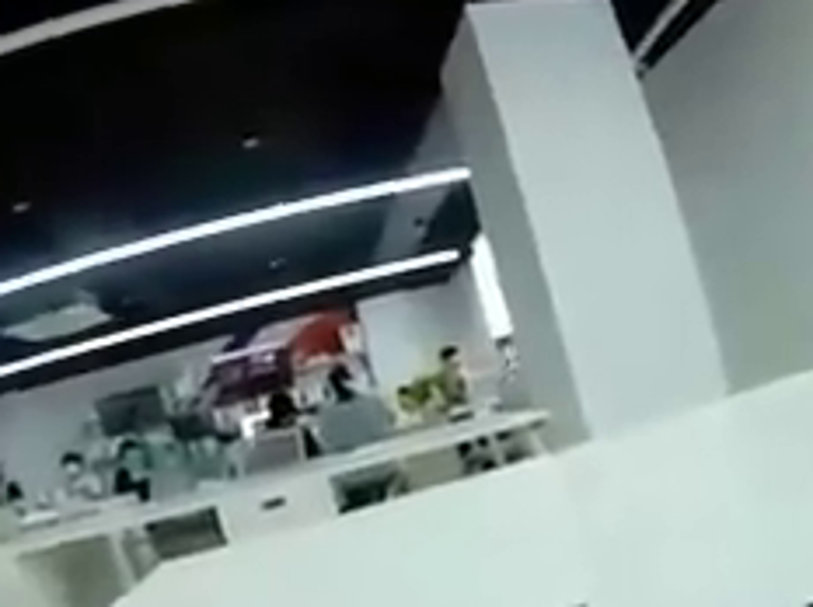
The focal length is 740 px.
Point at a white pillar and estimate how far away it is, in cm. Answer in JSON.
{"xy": [577, 204], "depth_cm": 323.8}
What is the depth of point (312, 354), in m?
4.97
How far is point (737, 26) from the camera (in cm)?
324.1
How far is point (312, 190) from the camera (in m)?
4.67
